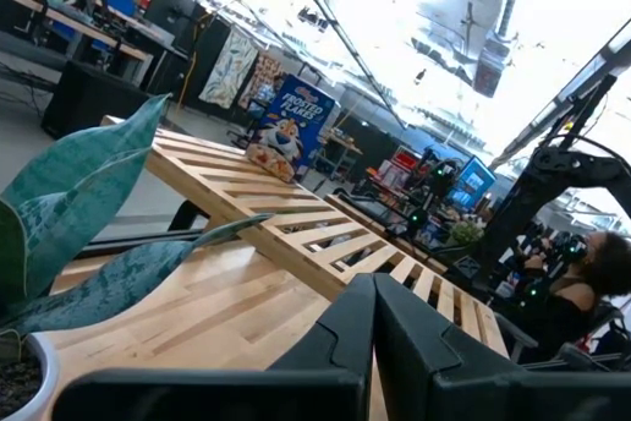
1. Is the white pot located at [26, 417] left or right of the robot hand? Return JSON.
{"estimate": "left"}
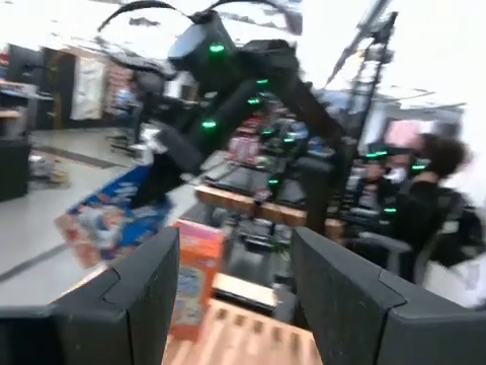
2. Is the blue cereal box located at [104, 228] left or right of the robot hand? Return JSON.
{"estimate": "left"}
